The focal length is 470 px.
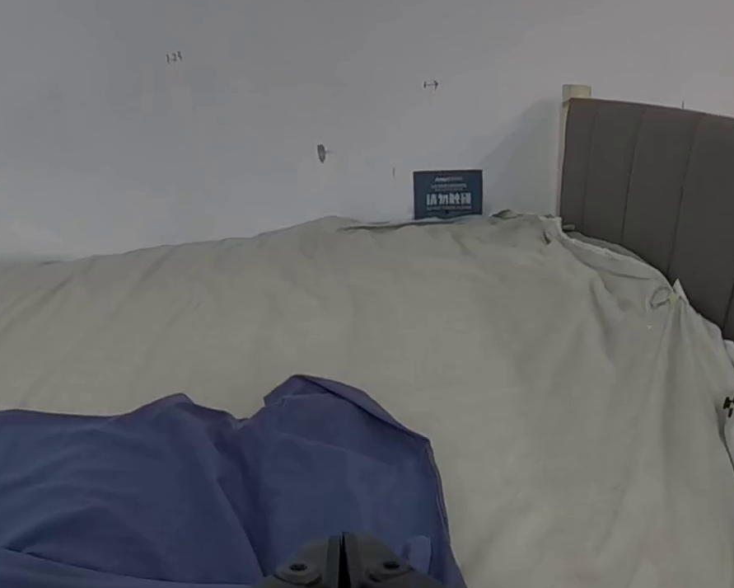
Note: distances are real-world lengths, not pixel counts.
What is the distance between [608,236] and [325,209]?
664 millimetres

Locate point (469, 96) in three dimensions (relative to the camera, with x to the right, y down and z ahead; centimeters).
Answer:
(25.0, -47.9, 106.3)

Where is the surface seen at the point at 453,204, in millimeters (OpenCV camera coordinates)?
(220, -228, 1169)

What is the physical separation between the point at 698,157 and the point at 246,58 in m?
0.94

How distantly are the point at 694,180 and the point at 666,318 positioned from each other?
20.8cm

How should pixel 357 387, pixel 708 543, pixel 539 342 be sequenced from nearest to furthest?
pixel 708 543 → pixel 357 387 → pixel 539 342

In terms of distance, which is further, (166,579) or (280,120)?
(280,120)

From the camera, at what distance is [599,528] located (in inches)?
12.26

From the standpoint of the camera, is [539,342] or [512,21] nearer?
[539,342]

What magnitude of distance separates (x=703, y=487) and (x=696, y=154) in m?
0.47

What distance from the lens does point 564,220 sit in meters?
1.02

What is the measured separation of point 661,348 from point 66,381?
0.76 meters

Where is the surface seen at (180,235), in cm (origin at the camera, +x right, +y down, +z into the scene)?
(-48.3, -15.9, 115.6)

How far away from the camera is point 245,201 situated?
1138 millimetres

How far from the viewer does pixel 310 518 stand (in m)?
0.33

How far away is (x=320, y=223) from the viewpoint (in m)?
1.11

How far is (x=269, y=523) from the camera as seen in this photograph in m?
0.33

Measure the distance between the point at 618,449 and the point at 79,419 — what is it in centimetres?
56.9

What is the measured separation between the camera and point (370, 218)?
117.6 cm

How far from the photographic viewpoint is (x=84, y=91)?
3.240 ft

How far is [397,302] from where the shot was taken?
67.4 centimetres

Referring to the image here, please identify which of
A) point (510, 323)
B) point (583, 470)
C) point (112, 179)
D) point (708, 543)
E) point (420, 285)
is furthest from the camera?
point (112, 179)

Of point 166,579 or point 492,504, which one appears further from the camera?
point 492,504
